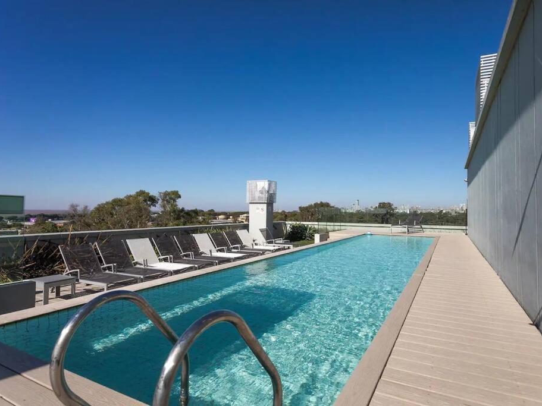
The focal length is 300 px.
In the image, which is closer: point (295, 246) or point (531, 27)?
point (531, 27)

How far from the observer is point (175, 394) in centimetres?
281

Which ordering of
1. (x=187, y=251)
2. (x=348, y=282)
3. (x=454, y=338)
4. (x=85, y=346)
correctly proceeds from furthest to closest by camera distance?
(x=187, y=251) > (x=348, y=282) > (x=85, y=346) > (x=454, y=338)

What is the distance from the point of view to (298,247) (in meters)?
11.0

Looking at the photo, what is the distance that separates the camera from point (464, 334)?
121 inches

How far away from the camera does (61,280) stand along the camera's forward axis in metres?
4.94

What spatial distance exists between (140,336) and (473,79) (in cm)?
1416

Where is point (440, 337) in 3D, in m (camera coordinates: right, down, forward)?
(1.72, 1.36, 3.01)

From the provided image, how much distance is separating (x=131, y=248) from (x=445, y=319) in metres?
6.65

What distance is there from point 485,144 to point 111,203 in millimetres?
19417

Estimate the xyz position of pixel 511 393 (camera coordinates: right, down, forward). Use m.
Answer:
(1.68, 1.33, 2.05)

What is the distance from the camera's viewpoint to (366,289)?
6.39 meters

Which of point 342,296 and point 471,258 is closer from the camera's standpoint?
point 342,296

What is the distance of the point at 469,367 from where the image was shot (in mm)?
2437

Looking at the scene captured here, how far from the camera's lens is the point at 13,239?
4.88m

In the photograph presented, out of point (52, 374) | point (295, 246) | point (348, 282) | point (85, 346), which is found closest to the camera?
point (52, 374)

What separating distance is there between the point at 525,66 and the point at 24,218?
7.55 metres

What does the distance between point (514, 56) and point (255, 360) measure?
17.8 ft

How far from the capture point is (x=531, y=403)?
75.7 inches

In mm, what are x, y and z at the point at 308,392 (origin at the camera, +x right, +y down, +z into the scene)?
(366, 1841, 2927)

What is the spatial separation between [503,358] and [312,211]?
56.0 ft

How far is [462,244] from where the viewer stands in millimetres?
11687

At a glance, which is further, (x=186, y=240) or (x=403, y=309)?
(x=186, y=240)
